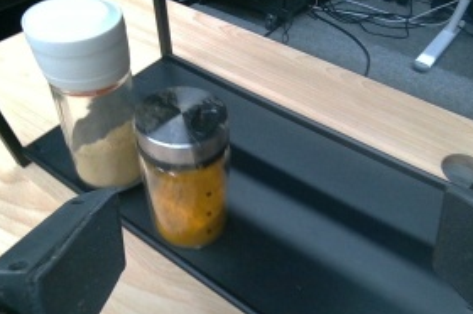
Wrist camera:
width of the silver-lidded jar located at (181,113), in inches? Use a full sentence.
Edge to edge, the silver-lidded jar located at (181,113) spans 1.9 in.
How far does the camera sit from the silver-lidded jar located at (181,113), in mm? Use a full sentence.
Along the camera's viewing axis, the silver-lidded jar located at (181,113) is 202 mm out.
